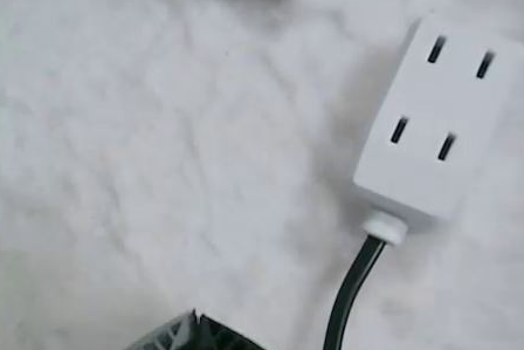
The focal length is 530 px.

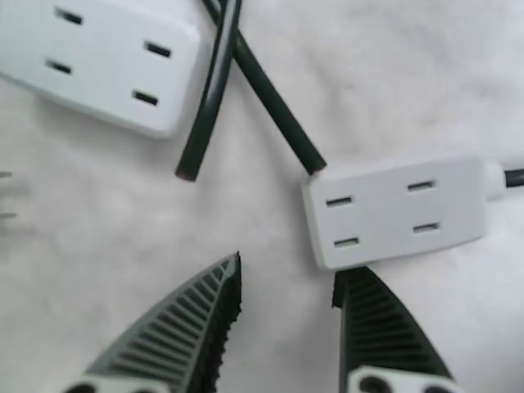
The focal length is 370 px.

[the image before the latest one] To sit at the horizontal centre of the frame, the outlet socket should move left.
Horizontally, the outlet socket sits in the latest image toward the right.
